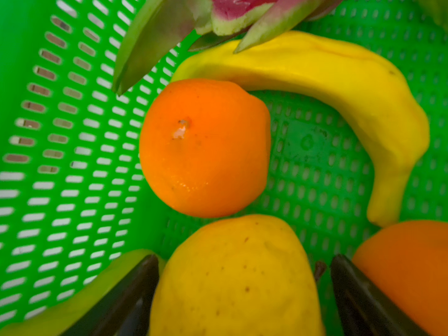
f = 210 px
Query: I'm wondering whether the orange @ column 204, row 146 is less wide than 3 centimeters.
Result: No
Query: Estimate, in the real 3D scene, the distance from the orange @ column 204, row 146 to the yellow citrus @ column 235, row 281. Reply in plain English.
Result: Straight-line distance, the orange @ column 204, row 146 to the yellow citrus @ column 235, row 281: 5.1 centimeters.
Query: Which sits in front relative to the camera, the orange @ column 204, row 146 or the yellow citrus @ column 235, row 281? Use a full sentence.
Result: When the orange @ column 204, row 146 and the yellow citrus @ column 235, row 281 are compared by distance to the camera, the closer is the yellow citrus.
